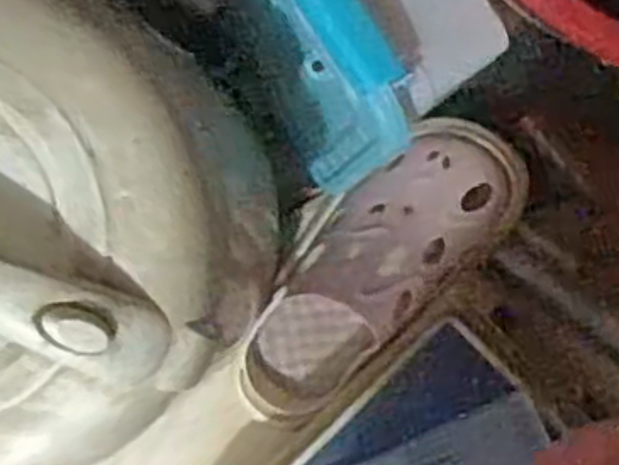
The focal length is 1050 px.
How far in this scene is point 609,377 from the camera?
0.67 meters

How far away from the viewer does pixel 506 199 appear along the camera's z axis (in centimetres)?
65.8

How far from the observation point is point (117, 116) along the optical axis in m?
0.48

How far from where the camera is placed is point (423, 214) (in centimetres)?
66.0

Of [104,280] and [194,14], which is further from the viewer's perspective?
[194,14]

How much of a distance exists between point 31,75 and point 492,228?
1.005 ft

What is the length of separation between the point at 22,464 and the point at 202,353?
0.10m

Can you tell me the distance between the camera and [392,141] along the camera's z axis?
21.03 inches

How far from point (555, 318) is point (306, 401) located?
0.591ft

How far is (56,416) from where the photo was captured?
49.7 cm

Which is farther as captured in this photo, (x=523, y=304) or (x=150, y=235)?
(x=523, y=304)

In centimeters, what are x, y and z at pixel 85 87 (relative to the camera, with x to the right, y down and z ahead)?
(-10.0, -6.5, 48.0)

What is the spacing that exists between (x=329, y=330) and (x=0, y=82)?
30.0 cm

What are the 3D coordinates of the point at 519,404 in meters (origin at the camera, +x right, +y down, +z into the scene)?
(0.120, 0.098, 0.588)

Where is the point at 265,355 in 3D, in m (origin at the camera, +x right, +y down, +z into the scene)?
(-0.029, 0.082, 0.698)

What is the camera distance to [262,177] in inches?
27.32

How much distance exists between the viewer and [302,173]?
28.09 inches

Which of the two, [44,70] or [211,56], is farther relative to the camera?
[211,56]

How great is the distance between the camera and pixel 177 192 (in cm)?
50.2

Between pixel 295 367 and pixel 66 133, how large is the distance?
0.28 metres

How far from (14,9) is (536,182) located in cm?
34.8
